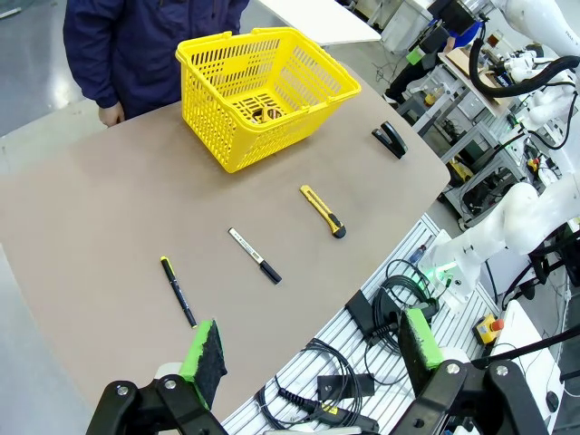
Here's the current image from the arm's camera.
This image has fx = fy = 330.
how far between the spot at <472, 152> and the spot at <139, 384>
(a) 5.50 m
(b) 1.64 m
(c) 0.89 m
(d) 3.00 m
=> (d)
Give me the range from the camera to the spot at <268, 205>.
(a) 0.42 m
(b) 0.69 m
=> (b)
What's the spatial distance between the spot at <24, 158> and the spot at <279, 252>?
(a) 0.73 m
(b) 1.59 m
=> (b)
Which would the camera see as farther away: the spot at <139, 384> or the spot at <279, 252>?
(a) the spot at <279, 252>
(b) the spot at <139, 384>
=> (a)
Would you say the spot at <24, 158> is behind the spot at <472, 152>, depth-wise, from the camera's view?
(a) No
(b) Yes
=> (a)
Work out how much farther the spot at <492, 111> lies from the camera than the spot at <212, 242> does.
(a) 2.89 m
(b) 1.08 m
(c) 1.76 m
(d) 0.66 m
=> (b)
What distance separates the spot at <268, 205> from the spot at <212, 242>?
(a) 0.31 m
(b) 0.65 m
(c) 0.15 m
(d) 0.07 m
=> (c)
